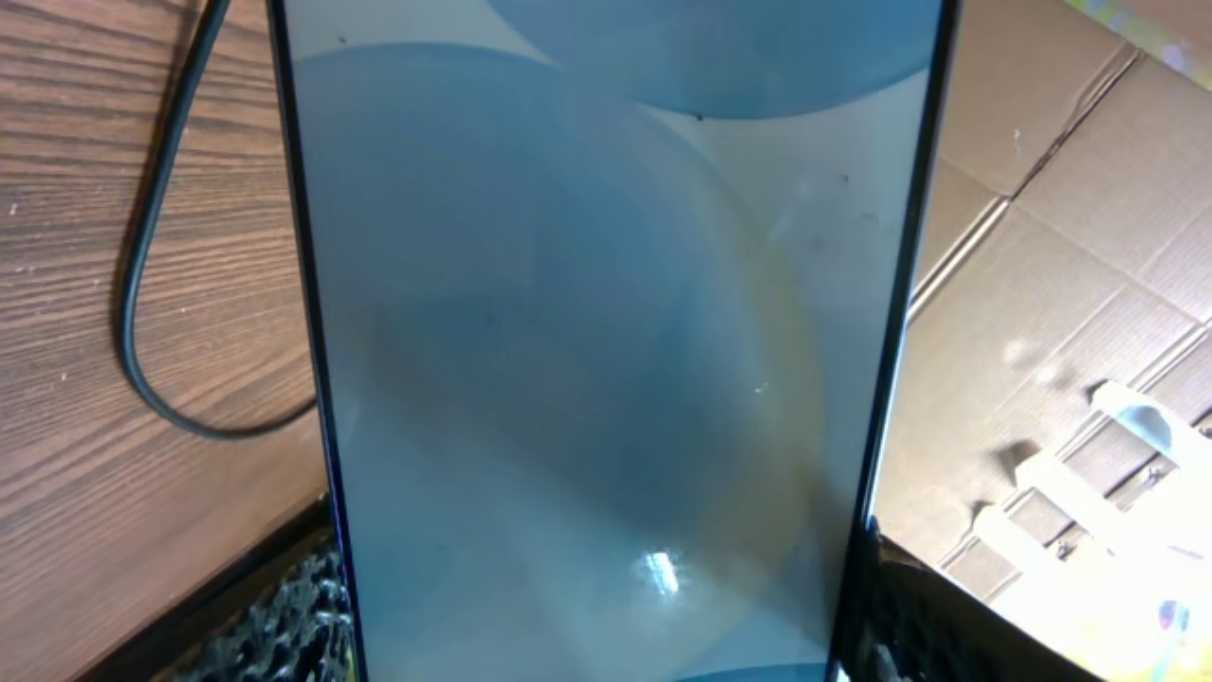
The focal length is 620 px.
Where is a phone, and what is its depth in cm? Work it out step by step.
Pixel: (612, 179)
Endpoints: (311, 341), (898, 341)
Apparent span = 898 - 311 = 587 px
Actual span ≈ 6.9 cm
Distance = focal length * actual span / apparent span = 620 * 6.9 / 587 = 7.3 cm
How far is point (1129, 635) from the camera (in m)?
0.95
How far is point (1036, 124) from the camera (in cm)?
79.6
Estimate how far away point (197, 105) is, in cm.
18.4
